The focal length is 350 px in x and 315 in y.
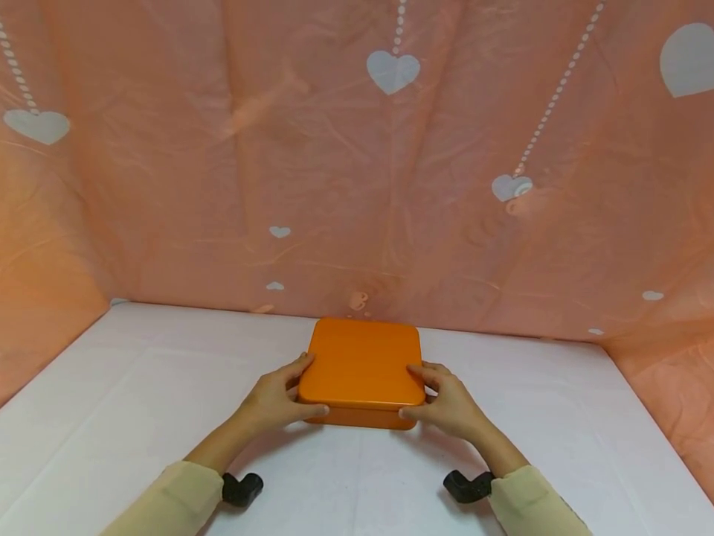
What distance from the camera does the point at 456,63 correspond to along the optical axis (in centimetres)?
38.8

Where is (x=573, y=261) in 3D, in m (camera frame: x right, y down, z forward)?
(0.354, -0.012, 0.551)

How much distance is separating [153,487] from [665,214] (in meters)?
0.705

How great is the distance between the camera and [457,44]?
1.238 feet

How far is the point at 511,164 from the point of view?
472mm

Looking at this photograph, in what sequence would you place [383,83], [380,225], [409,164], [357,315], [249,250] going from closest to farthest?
[383,83] → [409,164] → [380,225] → [249,250] → [357,315]

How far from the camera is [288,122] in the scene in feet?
1.452

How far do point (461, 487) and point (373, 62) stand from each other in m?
0.556

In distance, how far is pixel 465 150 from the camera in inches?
18.00

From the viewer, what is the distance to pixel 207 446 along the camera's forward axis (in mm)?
408

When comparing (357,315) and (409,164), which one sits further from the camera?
(357,315)

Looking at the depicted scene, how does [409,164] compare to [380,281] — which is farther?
[380,281]

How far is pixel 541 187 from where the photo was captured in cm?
48.5

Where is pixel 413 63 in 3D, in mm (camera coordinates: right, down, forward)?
(63, -253, 386)

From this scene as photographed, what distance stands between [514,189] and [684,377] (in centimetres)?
45.7

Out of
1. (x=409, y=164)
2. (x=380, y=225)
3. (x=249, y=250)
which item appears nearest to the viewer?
(x=409, y=164)

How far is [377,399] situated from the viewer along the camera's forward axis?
19.69 inches

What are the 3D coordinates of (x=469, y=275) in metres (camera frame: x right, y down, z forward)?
(0.204, 0.015, 0.620)

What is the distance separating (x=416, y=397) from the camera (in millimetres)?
507

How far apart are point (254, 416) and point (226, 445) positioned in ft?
0.139

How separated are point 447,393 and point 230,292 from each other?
1.469ft

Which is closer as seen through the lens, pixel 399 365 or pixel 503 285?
pixel 399 365

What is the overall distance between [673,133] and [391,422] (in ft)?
1.819
